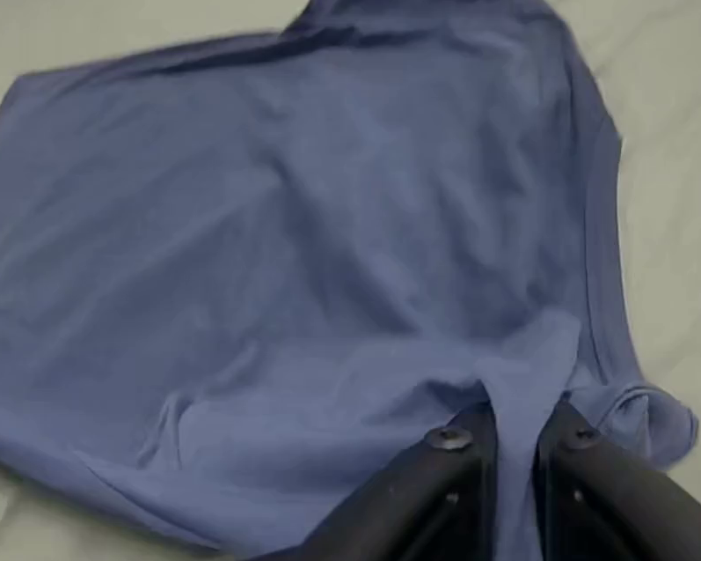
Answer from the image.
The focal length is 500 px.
The distance from the camera to the surface at x=367, y=201 is 29.4 cm.
From the surface at x=246, y=47 to the surface at x=524, y=291 it is 32.8 cm.
The camera is separated from the surface at x=611, y=138 by 25.6 cm.
